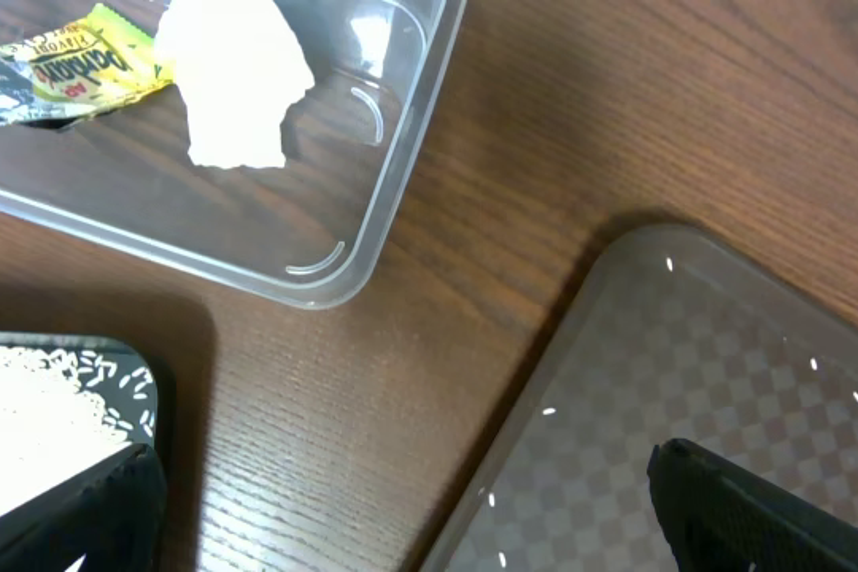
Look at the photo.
Estimate how much forward motion is left before the fingertips come level with the yellow-green wrapper @ x=80, y=50. I need it in inches. Roughly is fine.
7

Estimate how much forward motion is left before the fingertips come level with the crumpled white napkin @ x=234, y=80. I need it in inches. Roughly is fine.
7

In the photo, does the crumpled white napkin @ x=234, y=80 appear to the left of the hand? (Y/N)
Y.

hmm, the yellow-green wrapper @ x=80, y=50... left of my hand or right?
left

In the gripper frame, how far must I translate up or down so I'm aligned with the yellow-green wrapper @ x=80, y=50 (inches)? Roughly is fine.
3 up

What vertical offset, in the gripper frame, lies between the crumpled white napkin @ x=234, y=80 and the gripper's approach axis (inches)? Roughly is fine.
2 up

